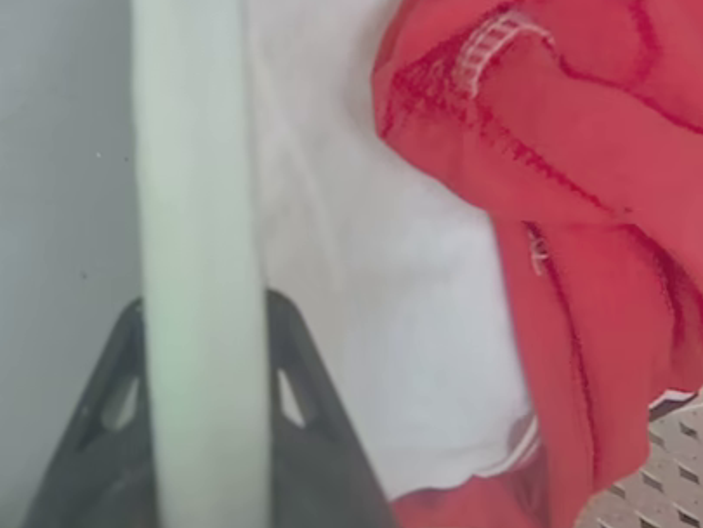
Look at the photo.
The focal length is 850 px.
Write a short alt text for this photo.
A dark gripper with a pale strip down its middle is next to a crumpled piece of red and white fabric.

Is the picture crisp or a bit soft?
A bit soft and blurry

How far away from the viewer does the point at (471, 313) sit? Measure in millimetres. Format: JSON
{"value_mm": 198}

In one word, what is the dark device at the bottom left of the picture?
Gripper

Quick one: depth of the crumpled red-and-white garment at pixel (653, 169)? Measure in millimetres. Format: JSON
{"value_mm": 183}

